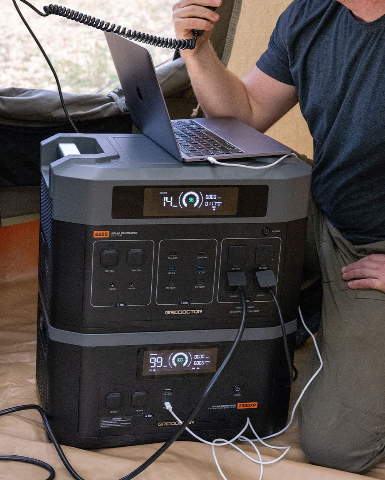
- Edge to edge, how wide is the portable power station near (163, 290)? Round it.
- ~0.5 m.
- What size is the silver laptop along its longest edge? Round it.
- ~0.4 m.
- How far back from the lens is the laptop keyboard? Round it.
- ~1.5 m.
